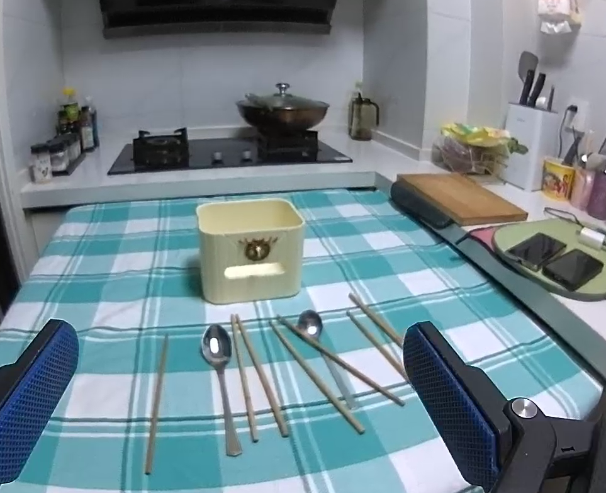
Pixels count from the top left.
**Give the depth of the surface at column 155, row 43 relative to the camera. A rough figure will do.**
Roughly 1.27 meters

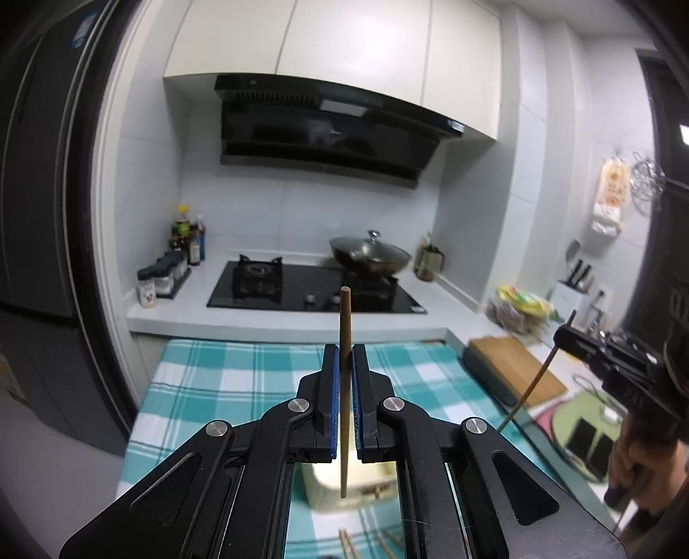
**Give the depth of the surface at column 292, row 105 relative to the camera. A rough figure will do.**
Roughly 0.77 meters

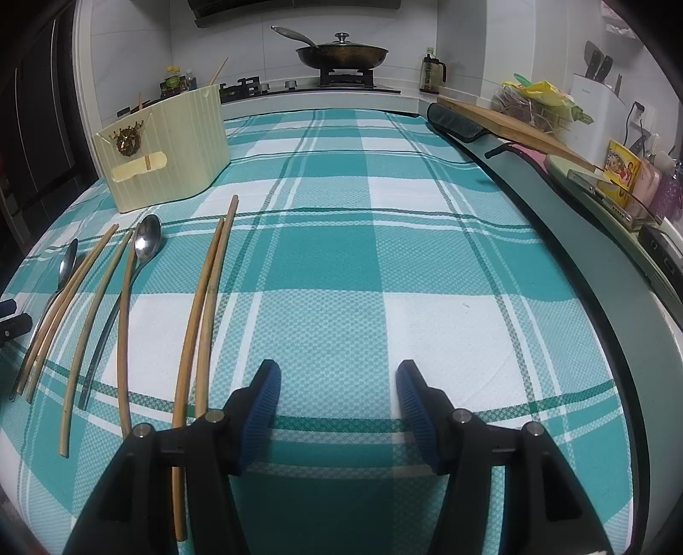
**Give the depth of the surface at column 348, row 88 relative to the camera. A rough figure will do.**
Roughly 0.61 meters

